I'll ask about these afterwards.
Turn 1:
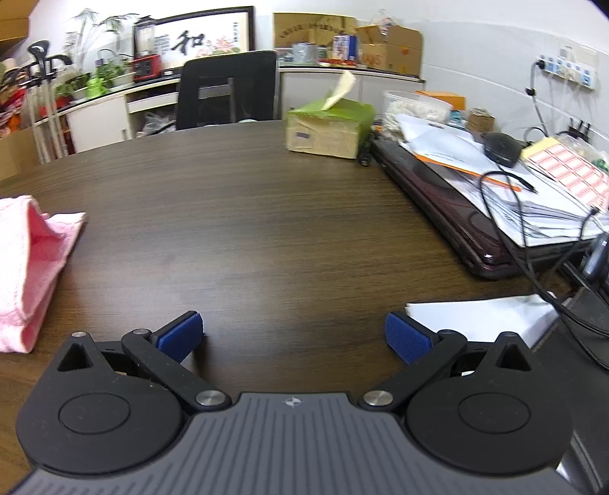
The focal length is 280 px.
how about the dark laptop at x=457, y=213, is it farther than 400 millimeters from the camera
no
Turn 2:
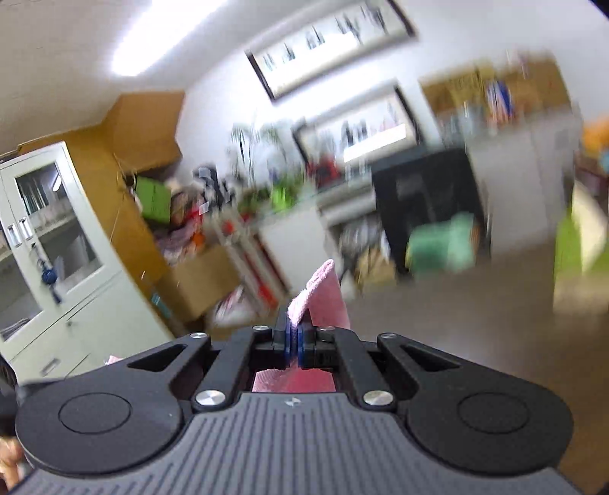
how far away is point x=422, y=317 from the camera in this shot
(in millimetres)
403
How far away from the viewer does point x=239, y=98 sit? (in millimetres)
1986
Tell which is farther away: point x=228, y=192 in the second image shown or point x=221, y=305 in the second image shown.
point x=221, y=305 in the second image shown
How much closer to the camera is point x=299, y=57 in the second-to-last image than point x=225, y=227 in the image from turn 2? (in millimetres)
546
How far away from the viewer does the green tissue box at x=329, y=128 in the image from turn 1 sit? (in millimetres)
328
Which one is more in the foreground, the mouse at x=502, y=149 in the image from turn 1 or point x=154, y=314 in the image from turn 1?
point x=154, y=314 in the image from turn 1
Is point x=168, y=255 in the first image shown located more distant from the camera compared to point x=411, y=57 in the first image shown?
no
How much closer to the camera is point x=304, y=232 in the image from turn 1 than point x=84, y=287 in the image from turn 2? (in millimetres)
782
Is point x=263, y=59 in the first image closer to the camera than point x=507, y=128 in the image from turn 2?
yes
